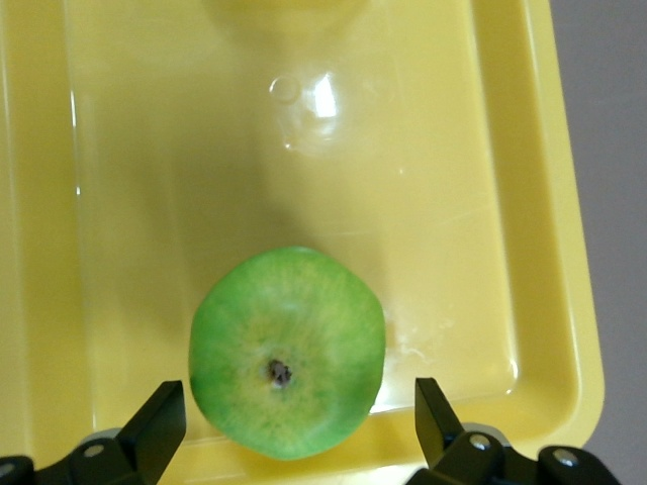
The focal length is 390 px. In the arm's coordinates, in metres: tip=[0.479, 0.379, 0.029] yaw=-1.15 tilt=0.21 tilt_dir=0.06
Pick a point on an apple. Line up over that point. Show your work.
Apple: pixel (286, 348)
Spot straight below the gripper: (300, 386)
Error right in the picture ≈ -0.005 m
Error up in the picture ≈ 0.024 m
Picture right, in the arm's axes = (cos(yaw), sin(yaw)) = (cos(-1.15), sin(-1.15)) = (0.408, -0.913)
Picture up, in the arm's axes = (-sin(yaw), cos(yaw)) = (0.913, 0.408)
Move = error right × picture right + error up × picture up = -0.005 × (0.408, -0.913) + 0.024 × (0.913, 0.408) = (0.020, 0.014) m
Goal = tip + move = (0.479, 0.379) + (0.020, 0.014) = (0.499, 0.393) m
Distance to move = √(0.020² + 0.014²) = 0.024 m
Lined up before moving (within 0.02 m)? 0.024 ≥ 0.02, so no
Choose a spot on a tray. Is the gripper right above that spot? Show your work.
Tray: pixel (183, 136)
Spot straight below the gripper: (300, 386)
Error right in the picture ≈ -0.056 m
Error up in the picture ≈ 0.116 m
Picture right, in the arm's axes = (cos(yaw), sin(yaw)) = (cos(-1.15), sin(-1.15)) = (0.408, -0.913)
Picture up, in the arm's axes = (-sin(yaw), cos(yaw)) = (0.913, 0.408)
Move = error right × picture right + error up × picture up = -0.056 × (0.408, -0.913) + 0.116 × (0.913, 0.408) = (0.083, 0.098) m
Goal = tip + move = (0.479, 0.379) + (0.083, 0.098) = (0.562, 0.477) m
Distance to move = √(0.083² + 0.098²) = 0.128 m
Lined up (within 0.02 m)? 0.128 ≥ 0.02, so no
